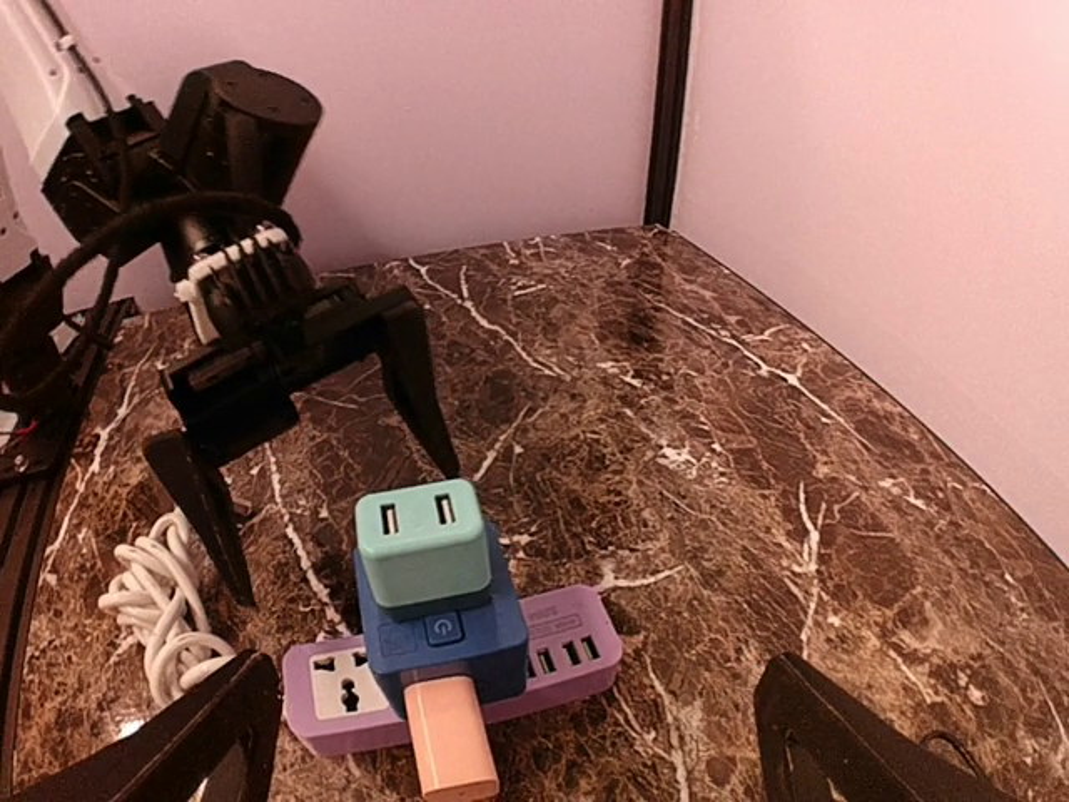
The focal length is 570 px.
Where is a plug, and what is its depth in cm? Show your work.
Position in the image: (421, 535)
Edges: (361, 561), (486, 539)
Size in the image = √((486 - 361)² + (561 - 539)²) = 127 px
True size ≈ 4.0 cm
Depth = focal length · true size / size in the image = 570 · 4.0 / 127 = 18.0 cm
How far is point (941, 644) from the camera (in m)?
0.263
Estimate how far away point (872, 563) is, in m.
0.315
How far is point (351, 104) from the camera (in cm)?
56.8
